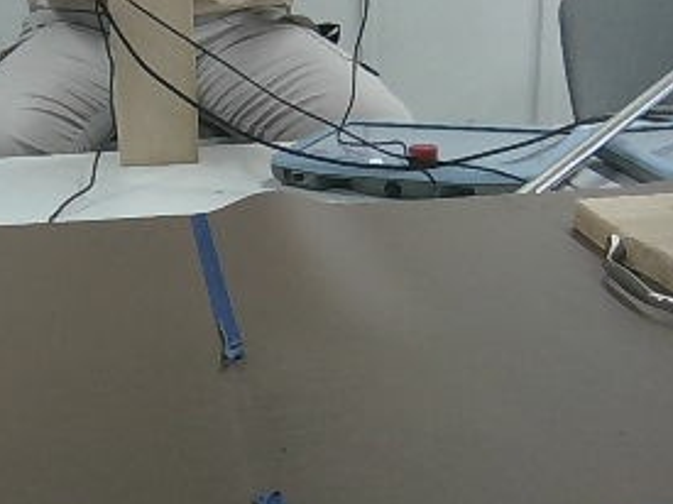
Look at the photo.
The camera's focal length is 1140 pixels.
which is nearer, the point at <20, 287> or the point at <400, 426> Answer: the point at <400, 426>
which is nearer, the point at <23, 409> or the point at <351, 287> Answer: the point at <23, 409>
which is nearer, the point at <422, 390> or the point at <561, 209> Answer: the point at <422, 390>
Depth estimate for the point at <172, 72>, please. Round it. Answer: about 128 cm
